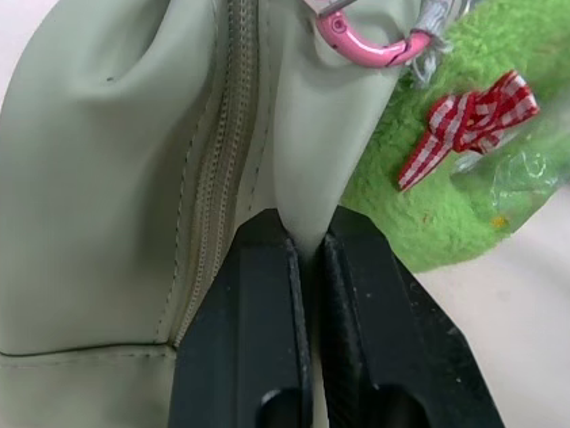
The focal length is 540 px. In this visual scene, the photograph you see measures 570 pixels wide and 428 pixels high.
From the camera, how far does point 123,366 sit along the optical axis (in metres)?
0.115

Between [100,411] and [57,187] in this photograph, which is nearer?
[57,187]

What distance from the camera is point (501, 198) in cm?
12.3

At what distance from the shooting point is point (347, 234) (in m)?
0.078

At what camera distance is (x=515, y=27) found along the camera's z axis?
10.4cm

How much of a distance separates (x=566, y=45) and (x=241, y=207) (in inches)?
2.91

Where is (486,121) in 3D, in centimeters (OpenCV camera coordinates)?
(4.1, -1.9, 10.8)

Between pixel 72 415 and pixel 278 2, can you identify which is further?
pixel 72 415

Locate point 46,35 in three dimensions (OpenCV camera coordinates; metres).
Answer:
(-0.043, -0.032, 0.092)

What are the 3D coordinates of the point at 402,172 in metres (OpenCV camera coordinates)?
(0.025, -0.009, 0.112)

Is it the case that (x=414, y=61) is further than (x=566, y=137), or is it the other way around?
(x=566, y=137)

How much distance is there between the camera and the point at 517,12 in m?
0.103

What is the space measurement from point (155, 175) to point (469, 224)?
0.236 feet

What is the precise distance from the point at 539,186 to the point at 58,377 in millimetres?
116

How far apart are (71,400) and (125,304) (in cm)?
3.0

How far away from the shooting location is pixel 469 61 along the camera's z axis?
102 millimetres

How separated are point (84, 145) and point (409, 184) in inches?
2.58

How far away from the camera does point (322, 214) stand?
0.273 ft

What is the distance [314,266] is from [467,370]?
28 millimetres

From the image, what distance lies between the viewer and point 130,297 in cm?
10.9

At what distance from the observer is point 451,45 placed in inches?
3.93
